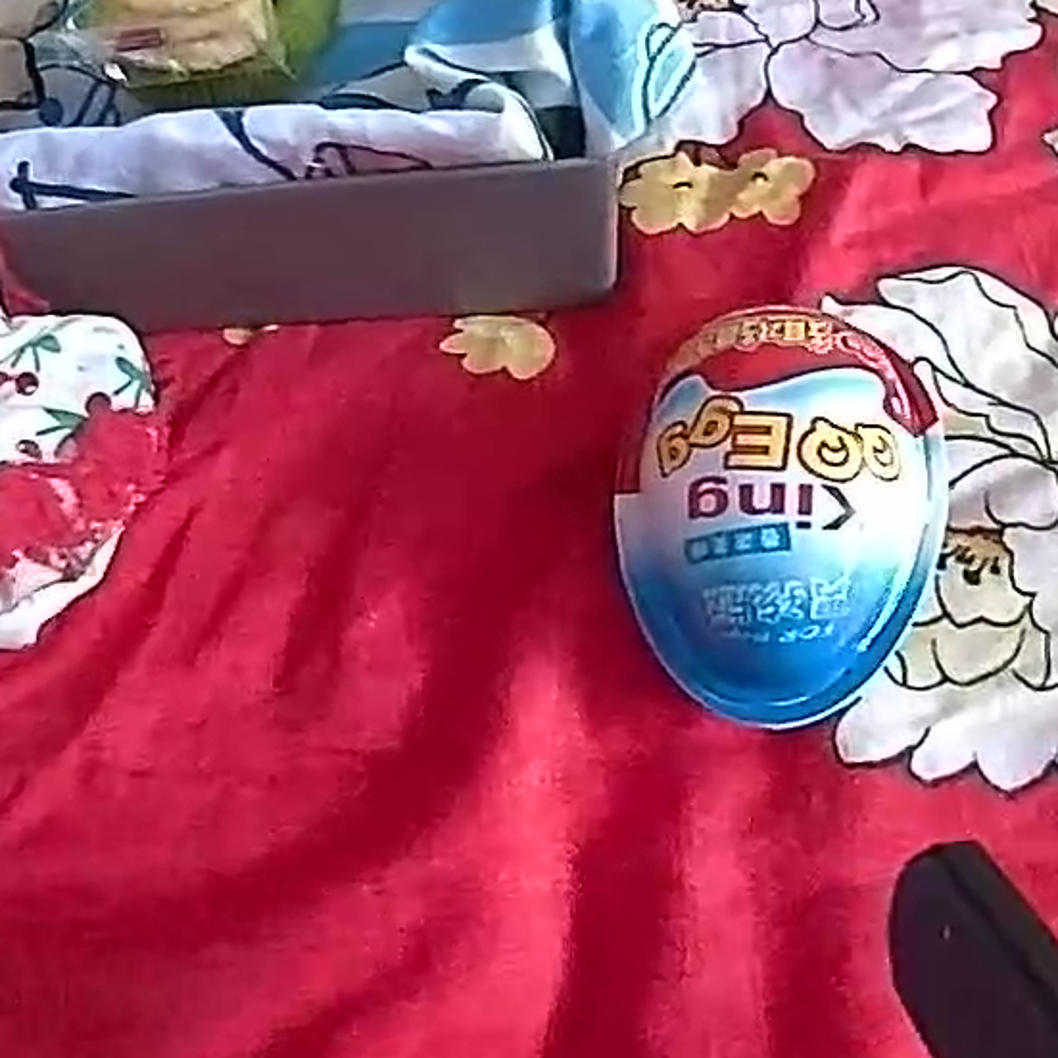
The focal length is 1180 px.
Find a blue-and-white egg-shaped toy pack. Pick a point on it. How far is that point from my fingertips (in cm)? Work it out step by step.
Where the fingertips would meet: at (426, 840), depth: about 12.9 cm
Blue-and-white egg-shaped toy pack: at (780, 509), depth: about 16.0 cm
Ahead = object depth - fingertip depth = 16.0 - 12.9 = 3.1 cm
Right of the fingertips: about 5.0 cm
Down from the fingertips: about -3.7 cm
Total distance = sqrt(ahead^2 + right^2 + down^2) = sqrt(3.1^2 + 5.0^2 + (-3.7)^2) = 6.9 cm
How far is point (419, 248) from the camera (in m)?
0.229
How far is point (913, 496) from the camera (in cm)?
16.4
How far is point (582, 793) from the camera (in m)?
0.173
